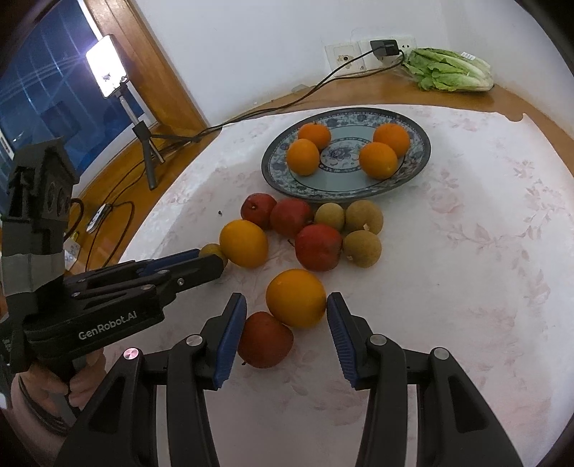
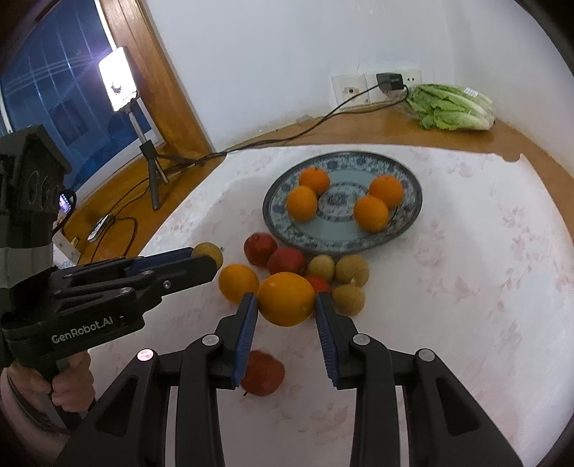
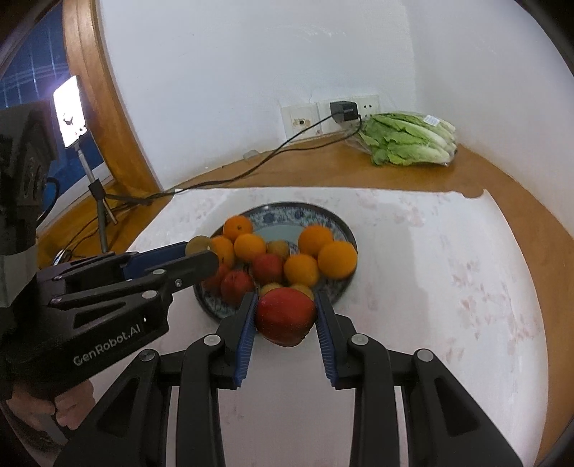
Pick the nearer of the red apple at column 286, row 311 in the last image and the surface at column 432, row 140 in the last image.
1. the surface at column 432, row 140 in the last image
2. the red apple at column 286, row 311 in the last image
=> 2. the red apple at column 286, row 311 in the last image
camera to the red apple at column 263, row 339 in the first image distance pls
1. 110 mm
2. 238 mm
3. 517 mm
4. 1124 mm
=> 1. 110 mm
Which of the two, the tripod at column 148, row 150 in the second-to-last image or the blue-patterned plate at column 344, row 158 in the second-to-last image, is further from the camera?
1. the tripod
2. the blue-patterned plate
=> 1. the tripod
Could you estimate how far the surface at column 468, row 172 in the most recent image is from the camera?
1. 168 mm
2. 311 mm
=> 2. 311 mm
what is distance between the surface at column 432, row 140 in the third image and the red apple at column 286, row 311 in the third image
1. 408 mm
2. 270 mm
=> 1. 408 mm
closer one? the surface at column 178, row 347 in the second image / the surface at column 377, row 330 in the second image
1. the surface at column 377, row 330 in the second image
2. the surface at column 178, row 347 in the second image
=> 1. the surface at column 377, row 330 in the second image
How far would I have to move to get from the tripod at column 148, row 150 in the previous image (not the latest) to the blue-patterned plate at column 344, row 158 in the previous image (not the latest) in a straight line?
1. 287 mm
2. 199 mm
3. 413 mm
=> 3. 413 mm
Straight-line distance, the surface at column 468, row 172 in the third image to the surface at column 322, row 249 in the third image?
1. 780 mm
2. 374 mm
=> 2. 374 mm
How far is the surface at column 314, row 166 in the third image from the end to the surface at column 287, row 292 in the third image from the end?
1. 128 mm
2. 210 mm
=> 1. 128 mm
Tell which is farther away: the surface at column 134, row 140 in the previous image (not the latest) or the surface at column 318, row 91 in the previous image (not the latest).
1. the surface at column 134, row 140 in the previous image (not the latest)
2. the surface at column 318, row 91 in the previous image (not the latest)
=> 1. the surface at column 134, row 140 in the previous image (not the latest)
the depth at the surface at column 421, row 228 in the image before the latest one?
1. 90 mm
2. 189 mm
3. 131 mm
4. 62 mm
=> 2. 189 mm
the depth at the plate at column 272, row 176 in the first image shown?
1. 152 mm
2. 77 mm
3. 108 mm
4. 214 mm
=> 4. 214 mm
